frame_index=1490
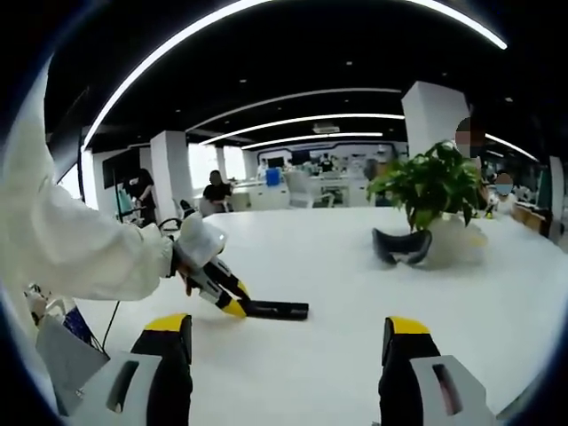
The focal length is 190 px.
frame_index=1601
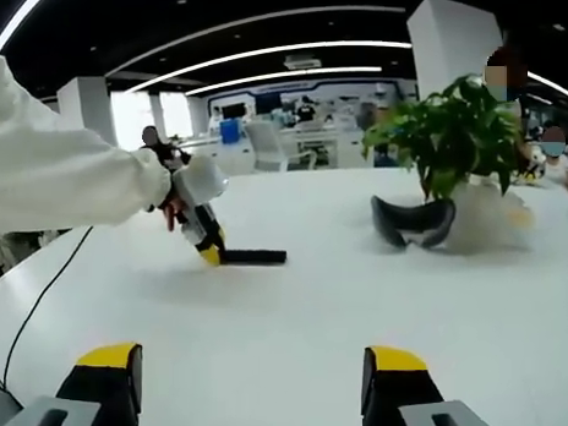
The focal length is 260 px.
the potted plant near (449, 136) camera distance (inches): 14.4
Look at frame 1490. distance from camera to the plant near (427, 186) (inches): 13.5
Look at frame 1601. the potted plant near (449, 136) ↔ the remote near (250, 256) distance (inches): 16.4
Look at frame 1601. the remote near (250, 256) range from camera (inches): 17.8
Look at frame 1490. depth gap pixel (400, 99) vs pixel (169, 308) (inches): 86.8
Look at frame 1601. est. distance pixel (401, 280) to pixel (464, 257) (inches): 6.0
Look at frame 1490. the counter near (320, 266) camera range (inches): 18.8
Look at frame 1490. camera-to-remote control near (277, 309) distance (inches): 12.4
